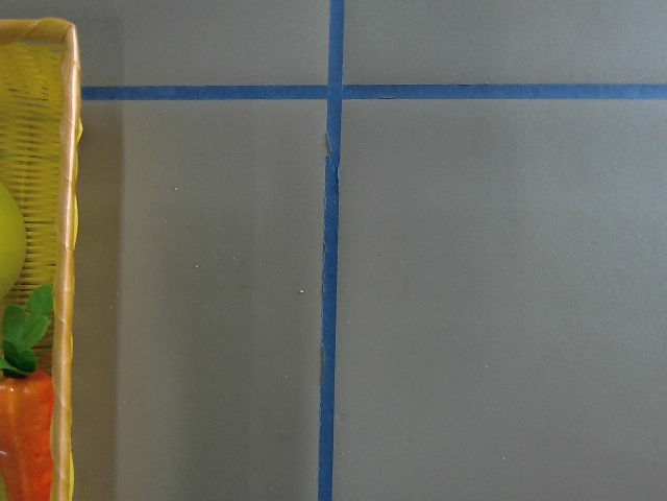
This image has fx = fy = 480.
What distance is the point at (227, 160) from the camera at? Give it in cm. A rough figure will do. 35 centimetres
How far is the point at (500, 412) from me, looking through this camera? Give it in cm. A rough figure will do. 33 centimetres
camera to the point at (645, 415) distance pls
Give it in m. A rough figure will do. 0.33 metres
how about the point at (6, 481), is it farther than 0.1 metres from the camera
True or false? true
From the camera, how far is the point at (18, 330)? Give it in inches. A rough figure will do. 13 inches
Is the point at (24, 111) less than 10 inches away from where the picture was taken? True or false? false
